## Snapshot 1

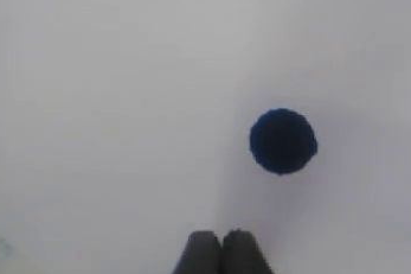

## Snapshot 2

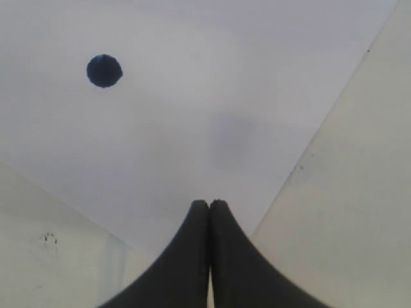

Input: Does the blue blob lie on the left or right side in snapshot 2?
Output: left
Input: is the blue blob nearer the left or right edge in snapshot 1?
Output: right
